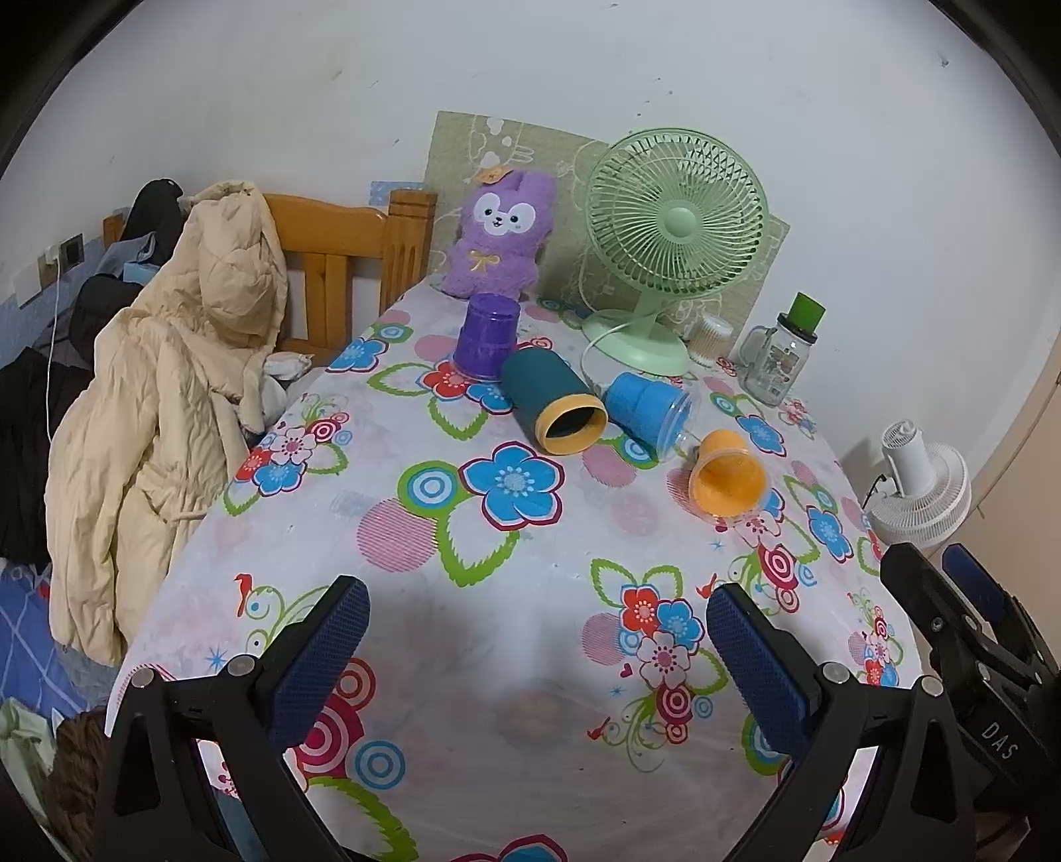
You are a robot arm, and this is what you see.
### To push the purple cup at x=486, y=337 toward the green desk fan, which side of the purple cup at x=486, y=337 does my hand go on, left or right, from the camera's view?
A: right
B: left
B: left

### Which way should I push the purple cup at x=486, y=337 to get it closer to the orange cup at x=727, y=473: right or left, from the camera's view?
A: right
B: left
A: right

### To slide the purple plush toy toward the orange cup at x=727, y=473, which way do I push it, right or left, from the camera's view?
A: left
B: right
B: right

### If the green desk fan and the purple plush toy were packed in a box in reverse order from how the photo shows them, which side would the purple plush toy be on, right or left?
A: left
B: right
B: right

